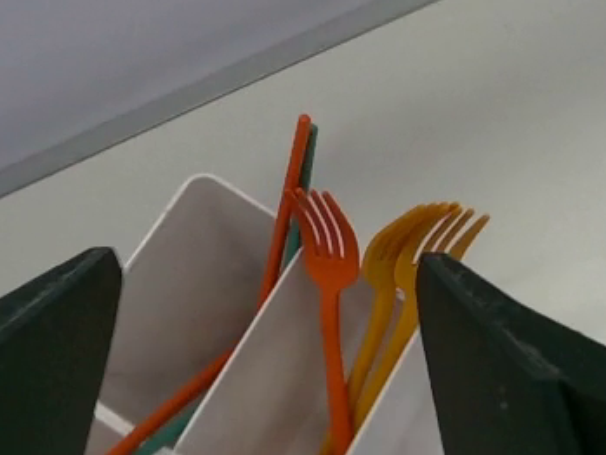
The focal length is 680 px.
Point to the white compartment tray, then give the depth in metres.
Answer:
[263,403], 0.288 metres

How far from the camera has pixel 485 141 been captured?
15.28 inches

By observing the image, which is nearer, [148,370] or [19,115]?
[148,370]

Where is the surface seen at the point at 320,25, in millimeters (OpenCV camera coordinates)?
(12, -141, 464)

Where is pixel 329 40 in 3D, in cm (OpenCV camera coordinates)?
(1.8, -12.7, 45.6)

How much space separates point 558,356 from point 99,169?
0.409 m

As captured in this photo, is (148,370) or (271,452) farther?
(271,452)

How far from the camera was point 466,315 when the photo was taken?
0.113 meters

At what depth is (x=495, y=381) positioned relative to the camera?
3.84 inches

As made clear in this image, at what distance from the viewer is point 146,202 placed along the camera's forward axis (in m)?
0.434

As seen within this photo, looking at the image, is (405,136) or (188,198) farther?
(405,136)

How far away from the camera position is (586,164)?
36.7 centimetres

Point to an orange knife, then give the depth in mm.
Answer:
(285, 223), 259 mm

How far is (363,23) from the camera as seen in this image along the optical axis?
45.3 cm

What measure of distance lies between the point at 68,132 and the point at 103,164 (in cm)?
5.0

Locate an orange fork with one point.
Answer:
[335,282]

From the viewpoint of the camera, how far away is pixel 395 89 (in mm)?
420

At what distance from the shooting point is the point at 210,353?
1.063ft

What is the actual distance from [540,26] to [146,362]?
0.304 m

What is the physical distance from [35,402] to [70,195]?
368mm
